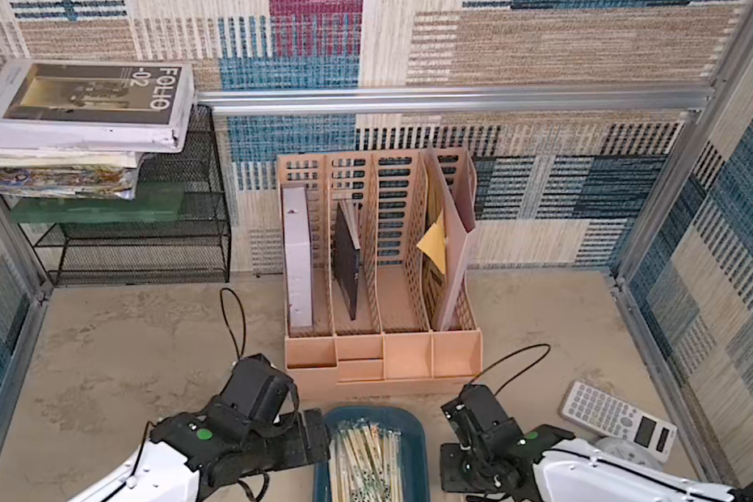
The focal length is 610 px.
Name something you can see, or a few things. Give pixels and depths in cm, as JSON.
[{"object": "white box in organizer", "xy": [296, 233], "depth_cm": 100.6}, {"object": "green folder on shelf", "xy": [151, 202], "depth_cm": 102.5}, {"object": "pink desktop file organizer", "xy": [379, 274], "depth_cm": 124.7}, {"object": "yellow paper in organizer", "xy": [433, 243], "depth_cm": 90.8}, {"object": "black notebook in organizer", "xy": [346, 245], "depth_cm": 104.4}, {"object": "black wire mesh shelf", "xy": [187, 249], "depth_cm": 122.7}]
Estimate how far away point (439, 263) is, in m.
0.92
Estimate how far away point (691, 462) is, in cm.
97.9
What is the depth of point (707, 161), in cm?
102.0
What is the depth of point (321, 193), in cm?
111.8
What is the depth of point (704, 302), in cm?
103.5
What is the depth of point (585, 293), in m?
1.23
